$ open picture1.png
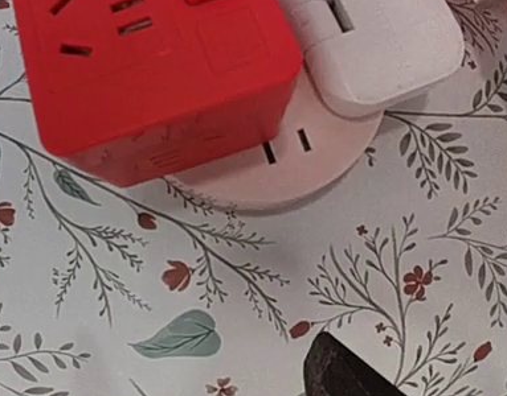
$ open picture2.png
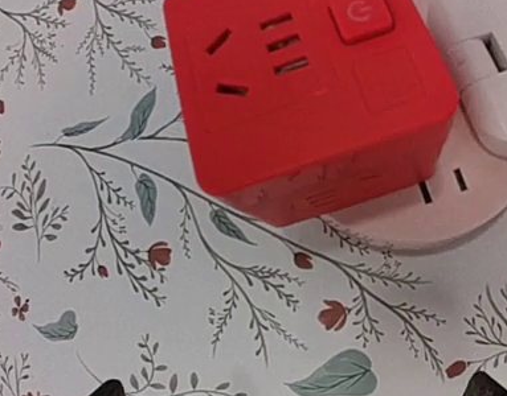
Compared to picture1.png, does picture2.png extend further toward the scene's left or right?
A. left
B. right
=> A
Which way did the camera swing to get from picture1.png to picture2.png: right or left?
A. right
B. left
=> B
